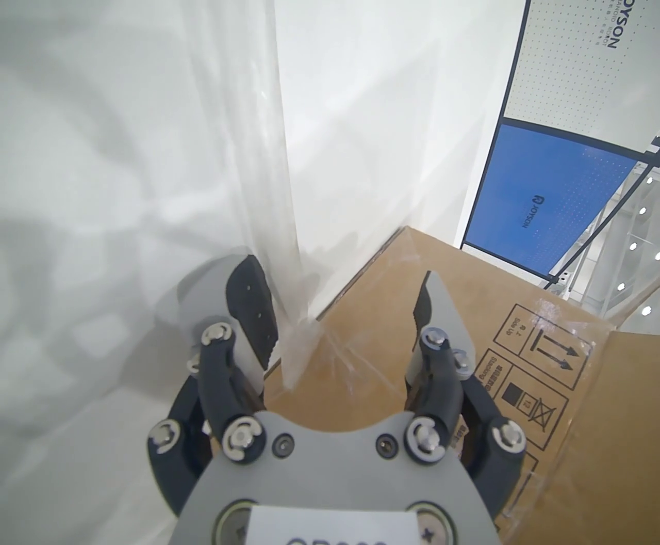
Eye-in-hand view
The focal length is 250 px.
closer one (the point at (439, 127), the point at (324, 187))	The point at (324, 187).
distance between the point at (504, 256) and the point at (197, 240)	325.1 centimetres.
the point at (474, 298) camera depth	17.7 centimetres.
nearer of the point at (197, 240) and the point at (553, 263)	The point at (197, 240).
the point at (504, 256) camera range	271.0 centimetres.
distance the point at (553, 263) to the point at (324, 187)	307.1 centimetres.
